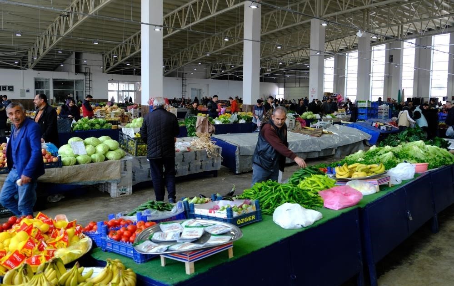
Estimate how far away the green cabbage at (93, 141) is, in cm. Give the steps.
Edges: (84, 140), (100, 143)
Real size ≈ 28.2 cm
Size in pixels = sqrt((100 - 84)^2 + (143 - 140)^2) = 16 px
Focal length ≈ 380 px
Depth = focal length * real size / size in pixels = 380 * 28.2 / 16 = 669.8 cm
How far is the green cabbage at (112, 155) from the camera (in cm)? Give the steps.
Edges: (105, 155), (121, 155)
Real size ≈ 25.3 cm
Size in pixels = 121 - 105 = 16 px
Depth = focal length * real size / size in pixels = 380 * 25.3 / 16 = 600.9 cm
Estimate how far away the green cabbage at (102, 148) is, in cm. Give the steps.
Edges: (95, 148), (109, 148)
Real size ≈ 22.4 cm
Size in pixels = 109 - 95 = 14 px
Depth = focal length * real size / size in pixels = 380 * 22.4 / 14 = 608.0 cm
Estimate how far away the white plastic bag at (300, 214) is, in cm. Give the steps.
Edges: (272, 214), (322, 217)
Real size ≈ 35.9 cm
Size in pixels = sqrt((322 - 272)^2 + (217 - 214)^2) = 50 px
Depth = focal length * real size / size in pixels = 380 * 35.9 / 50 = 272.8 cm
